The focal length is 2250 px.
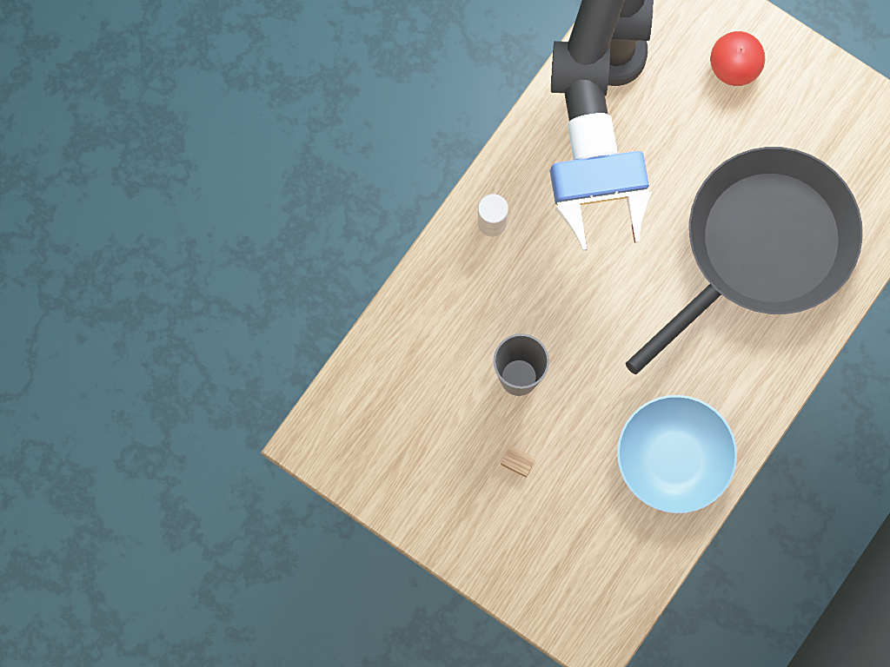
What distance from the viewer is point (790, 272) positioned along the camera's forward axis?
313.4cm

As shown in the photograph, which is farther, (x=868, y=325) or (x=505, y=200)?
(x=868, y=325)

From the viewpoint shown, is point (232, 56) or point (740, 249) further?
point (232, 56)

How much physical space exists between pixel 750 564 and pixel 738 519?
7.7 centimetres

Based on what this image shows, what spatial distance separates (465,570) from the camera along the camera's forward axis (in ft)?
10.011

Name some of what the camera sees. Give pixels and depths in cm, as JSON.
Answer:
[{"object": "bowl", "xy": [677, 453], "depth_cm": 308.0}, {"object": "cylinder", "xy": [492, 214], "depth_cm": 308.0}]

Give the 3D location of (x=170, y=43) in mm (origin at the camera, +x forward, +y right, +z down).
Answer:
(3923, -478, -505)

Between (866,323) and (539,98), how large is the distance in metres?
0.905

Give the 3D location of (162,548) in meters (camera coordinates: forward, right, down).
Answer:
(3.735, -0.468, 0.357)

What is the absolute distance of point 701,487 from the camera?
3064 millimetres

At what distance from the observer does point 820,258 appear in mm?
3138

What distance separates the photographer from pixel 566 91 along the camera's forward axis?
300.1cm

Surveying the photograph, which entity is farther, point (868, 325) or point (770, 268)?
point (868, 325)

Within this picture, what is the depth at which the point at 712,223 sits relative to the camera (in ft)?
10.332

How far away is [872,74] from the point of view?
3199 mm

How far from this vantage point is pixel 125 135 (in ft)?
12.755

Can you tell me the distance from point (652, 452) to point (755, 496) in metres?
0.716

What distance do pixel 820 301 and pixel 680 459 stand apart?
0.947ft
